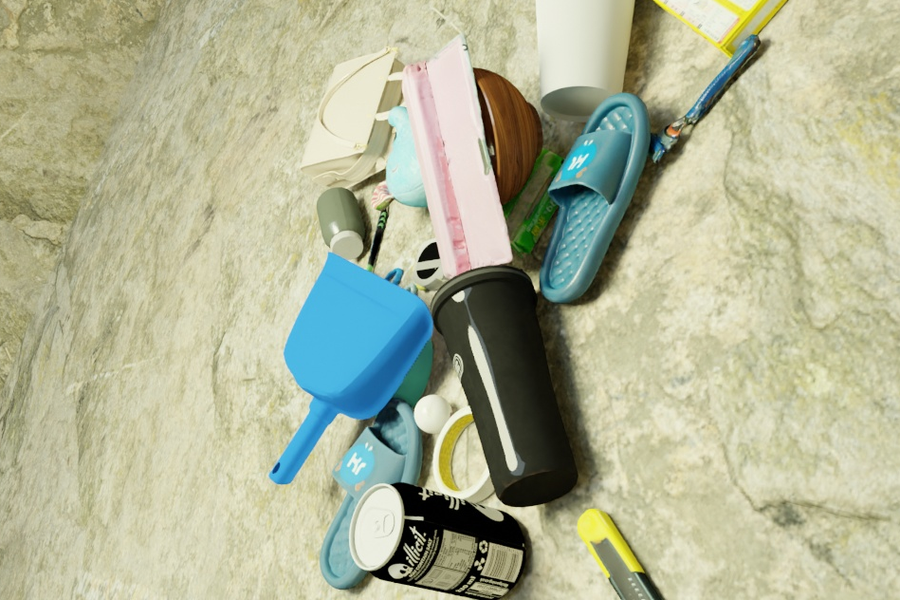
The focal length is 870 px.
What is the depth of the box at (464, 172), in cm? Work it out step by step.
Opposite edges: (432, 57), (478, 268)
Physical size across the line of sight ≈ 22.7 cm
Apparent size = sqrt((478 - 432)^2 + (268 - 57)^2) = 216 px
Distance from the camera = focal length * physical size / apparent size = 870 * 22.7 / 216 = 91.4 cm
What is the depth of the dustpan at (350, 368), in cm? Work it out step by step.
Opposite edges: (381, 277), (277, 483)
Physical size across the line of sight ≈ 26.5 cm
Apparent size = sqrt((381 - 277)^2 + (483 - 277)^2) = 231 px
Distance from the camera = focal length * physical size / apparent size = 870 * 26.5 / 231 = 99.8 cm
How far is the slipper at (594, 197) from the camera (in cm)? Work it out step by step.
Opposite edges: (636, 95), (542, 295)
Physical size across the line of sight ≈ 21.4 cm
Apparent size = sqrt((636 - 542)^2 + (295 - 95)^2) = 221 px
Distance from the camera = focal length * physical size / apparent size = 870 * 21.4 / 221 = 84.2 cm
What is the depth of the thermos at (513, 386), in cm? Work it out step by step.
Opposite edges: (475, 269), (534, 505)
Physical size across the line of sight ≈ 22.6 cm
Apparent size = sqrt((534 - 475)^2 + (505 - 269)^2) = 243 px
Distance from the camera = focal length * physical size / apparent size = 870 * 22.6 / 243 = 80.9 cm
